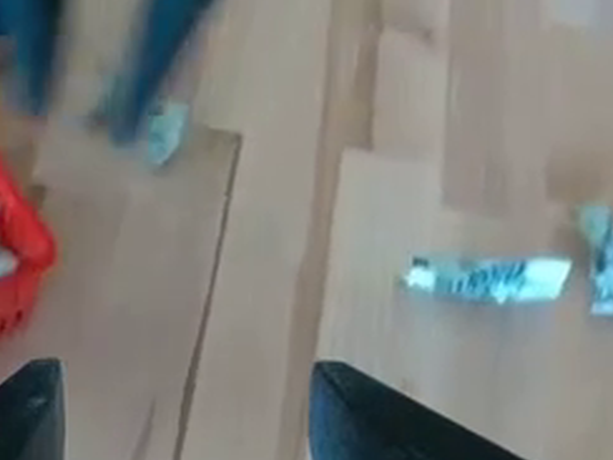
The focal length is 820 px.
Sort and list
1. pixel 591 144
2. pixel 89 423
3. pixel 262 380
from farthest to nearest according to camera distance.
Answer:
pixel 591 144
pixel 262 380
pixel 89 423

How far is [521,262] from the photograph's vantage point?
0.345 meters

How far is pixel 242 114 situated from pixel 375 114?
60 millimetres

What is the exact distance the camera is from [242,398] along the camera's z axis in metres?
0.308

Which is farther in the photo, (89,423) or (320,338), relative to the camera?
(320,338)

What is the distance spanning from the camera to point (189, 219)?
0.343m

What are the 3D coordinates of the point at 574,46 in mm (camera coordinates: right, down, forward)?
(122, -86, 424)

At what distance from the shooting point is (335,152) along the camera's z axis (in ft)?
1.220

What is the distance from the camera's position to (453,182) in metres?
0.373

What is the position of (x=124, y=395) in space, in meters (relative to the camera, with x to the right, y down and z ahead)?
(-0.068, 0.063, 0.300)

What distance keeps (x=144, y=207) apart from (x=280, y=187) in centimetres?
5.9

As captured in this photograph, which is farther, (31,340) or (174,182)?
(174,182)

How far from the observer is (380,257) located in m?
0.348

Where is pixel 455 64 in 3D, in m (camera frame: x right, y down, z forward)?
(0.067, -0.077, 0.409)

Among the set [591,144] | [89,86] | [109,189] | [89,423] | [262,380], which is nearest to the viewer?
[89,423]

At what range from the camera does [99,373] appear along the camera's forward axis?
30.3cm

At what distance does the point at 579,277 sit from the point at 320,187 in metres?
0.108

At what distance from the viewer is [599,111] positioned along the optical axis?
40.5cm

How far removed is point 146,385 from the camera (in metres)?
0.304

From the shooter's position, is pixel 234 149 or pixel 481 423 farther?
pixel 234 149

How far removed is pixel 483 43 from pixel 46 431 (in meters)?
0.369

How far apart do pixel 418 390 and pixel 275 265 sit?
0.240 ft

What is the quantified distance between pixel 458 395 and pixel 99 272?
14.6 centimetres
